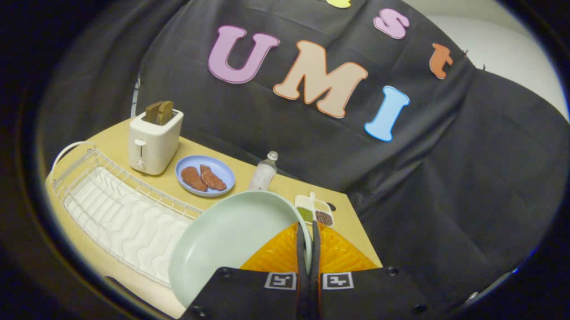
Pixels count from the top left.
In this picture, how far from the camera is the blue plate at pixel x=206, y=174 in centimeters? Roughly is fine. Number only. 59
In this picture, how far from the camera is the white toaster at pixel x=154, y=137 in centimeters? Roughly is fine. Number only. 41
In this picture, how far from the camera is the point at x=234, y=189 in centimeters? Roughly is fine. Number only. 62
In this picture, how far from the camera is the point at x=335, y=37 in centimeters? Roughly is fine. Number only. 62
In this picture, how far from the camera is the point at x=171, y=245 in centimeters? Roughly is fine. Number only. 31
